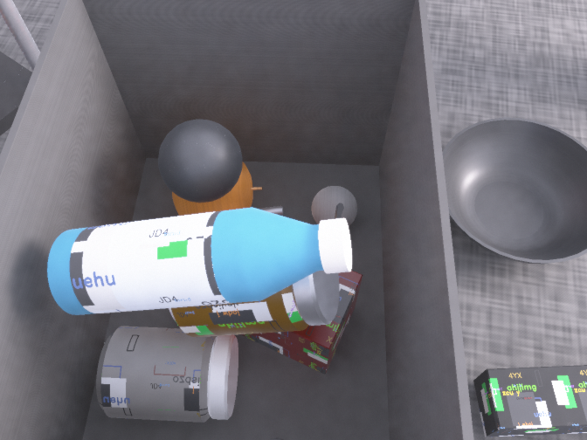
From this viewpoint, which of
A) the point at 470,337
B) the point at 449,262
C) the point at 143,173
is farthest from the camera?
the point at 143,173

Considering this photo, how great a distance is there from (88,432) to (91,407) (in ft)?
0.066

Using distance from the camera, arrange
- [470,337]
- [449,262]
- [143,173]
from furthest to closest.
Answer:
[143,173] → [470,337] → [449,262]

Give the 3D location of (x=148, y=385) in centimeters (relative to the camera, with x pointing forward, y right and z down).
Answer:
(40.0, -10.7, 12.2)

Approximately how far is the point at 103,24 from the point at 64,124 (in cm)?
9.7

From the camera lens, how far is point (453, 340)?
262 millimetres

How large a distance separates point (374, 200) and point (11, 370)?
35.9 cm

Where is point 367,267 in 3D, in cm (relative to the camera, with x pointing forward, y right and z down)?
(52.0, 7.1, 4.6)

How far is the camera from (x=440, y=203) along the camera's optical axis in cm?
30.0

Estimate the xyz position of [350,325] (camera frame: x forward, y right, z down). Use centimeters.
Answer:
(49.1, 5.2, 9.5)

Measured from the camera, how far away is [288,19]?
0.419 metres

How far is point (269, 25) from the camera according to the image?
42.5cm

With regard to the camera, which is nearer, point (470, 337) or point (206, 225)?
point (206, 225)

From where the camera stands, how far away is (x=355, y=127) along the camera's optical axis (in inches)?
20.71

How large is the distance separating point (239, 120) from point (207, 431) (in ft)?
0.927

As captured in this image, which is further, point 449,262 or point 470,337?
point 470,337

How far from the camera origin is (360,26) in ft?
1.385

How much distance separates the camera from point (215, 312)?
0.354 m

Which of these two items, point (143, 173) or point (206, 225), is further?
point (143, 173)

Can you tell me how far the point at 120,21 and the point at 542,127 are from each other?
1.344 feet

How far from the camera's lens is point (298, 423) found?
1.474ft

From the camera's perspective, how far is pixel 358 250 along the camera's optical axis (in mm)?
529

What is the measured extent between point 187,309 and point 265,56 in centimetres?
22.2
